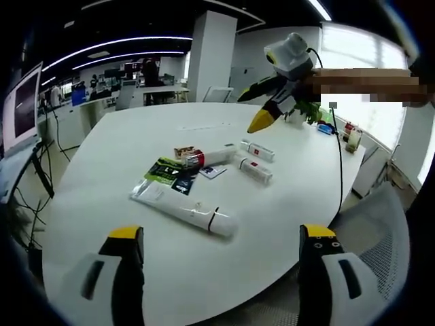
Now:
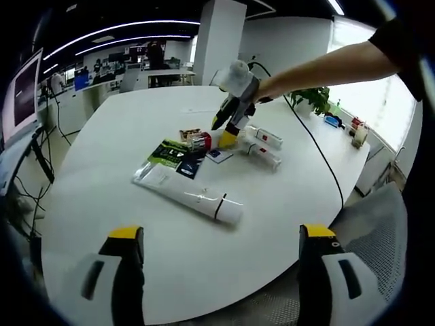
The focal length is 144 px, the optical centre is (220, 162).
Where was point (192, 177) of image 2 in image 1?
[187, 193]
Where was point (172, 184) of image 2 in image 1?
[167, 199]
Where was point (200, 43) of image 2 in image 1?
[194, 58]
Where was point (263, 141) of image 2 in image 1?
[255, 155]
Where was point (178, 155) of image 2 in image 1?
[173, 172]
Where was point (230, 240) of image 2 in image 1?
[224, 250]
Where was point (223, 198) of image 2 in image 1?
[215, 212]
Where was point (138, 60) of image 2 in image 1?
[134, 76]
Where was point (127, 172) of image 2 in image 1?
[125, 188]
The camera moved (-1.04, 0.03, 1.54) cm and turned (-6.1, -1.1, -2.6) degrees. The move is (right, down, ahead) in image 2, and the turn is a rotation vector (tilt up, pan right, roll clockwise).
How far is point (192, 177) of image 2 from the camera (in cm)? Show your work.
Match in image 1: (187, 193)
Lens distortion: small
Without the rotation = (187, 193) rotated by (6.1, 1.1, 2.6) degrees = (189, 176)
Parallax in x = 189 − 192 = -3 px, too small to triangulate
Estimated depth ≈ 27.9 cm
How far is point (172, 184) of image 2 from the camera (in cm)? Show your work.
Match in image 1: (167, 199)
Lens distortion: small
Without the rotation = (167, 199) rotated by (6.1, 1.1, 2.6) degrees = (170, 181)
Parallax in y = 181 − 184 = -3 px, too small to triangulate
Estimated depth ≈ 23.5 cm
